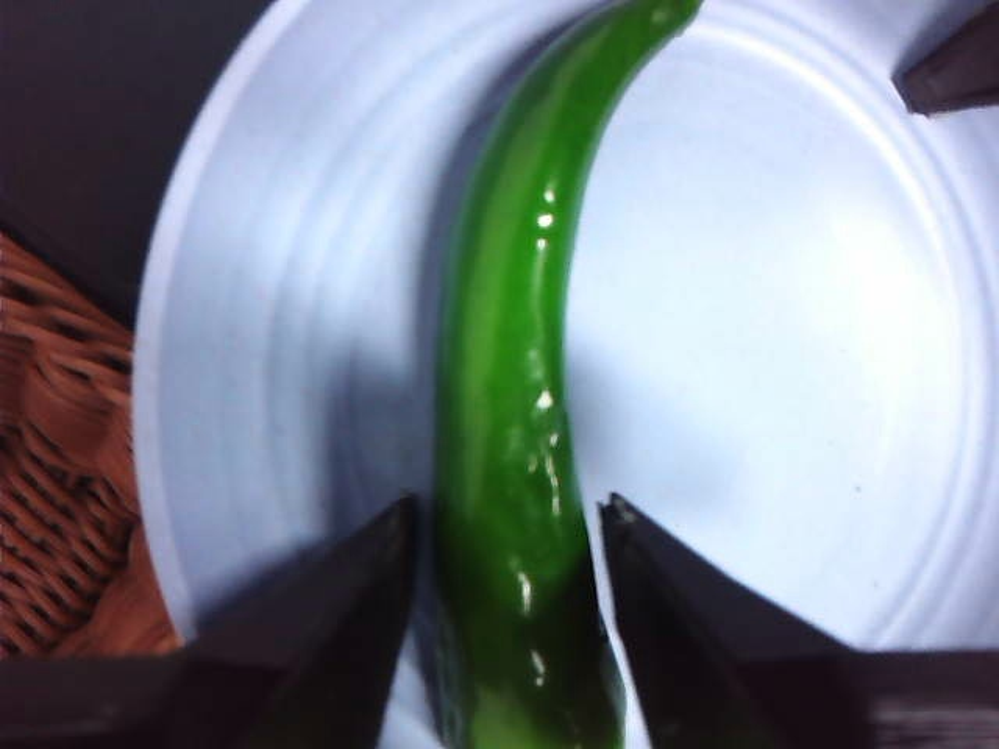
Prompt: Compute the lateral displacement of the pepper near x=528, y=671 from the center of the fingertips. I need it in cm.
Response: About 0.3 centimetres to the right.

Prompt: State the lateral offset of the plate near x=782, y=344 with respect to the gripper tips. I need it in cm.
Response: 6.5 centimetres to the right, roughly.

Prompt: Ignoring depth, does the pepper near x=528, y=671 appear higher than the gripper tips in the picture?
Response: No.

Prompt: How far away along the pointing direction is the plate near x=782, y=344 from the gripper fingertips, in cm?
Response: 4.7 centimetres more.

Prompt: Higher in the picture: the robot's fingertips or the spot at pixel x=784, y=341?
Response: The spot at pixel x=784, y=341 is higher in the picture.

